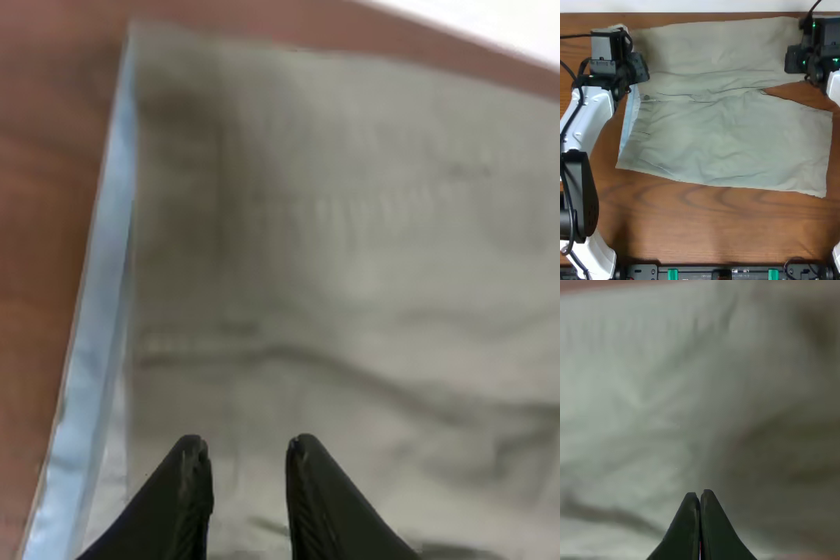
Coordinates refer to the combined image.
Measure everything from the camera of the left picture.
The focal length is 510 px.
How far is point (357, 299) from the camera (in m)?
0.244
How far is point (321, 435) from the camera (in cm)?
22.3
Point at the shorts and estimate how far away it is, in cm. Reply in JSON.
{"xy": [404, 249], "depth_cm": 26.0}
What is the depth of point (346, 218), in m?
0.255
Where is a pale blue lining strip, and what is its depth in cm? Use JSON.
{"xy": [85, 390], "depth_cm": 20.0}
